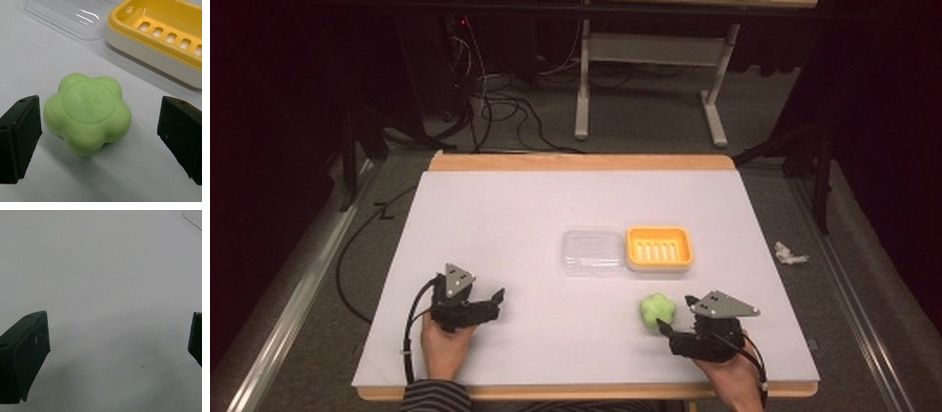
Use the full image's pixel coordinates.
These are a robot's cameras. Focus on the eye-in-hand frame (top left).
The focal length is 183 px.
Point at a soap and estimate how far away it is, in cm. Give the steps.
Position in the image: (87, 113)
Opposite edges: (60, 82), (117, 140)
Apparent size = √((117 - 60)² + (140 - 82)²) = 81 px
True size ≈ 6.1 cm
Distance = focal length · true size / apparent size = 183 · 6.1 / 81 = 13.8 cm
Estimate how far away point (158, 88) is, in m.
0.183
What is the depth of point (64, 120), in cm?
12.5
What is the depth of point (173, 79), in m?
0.191
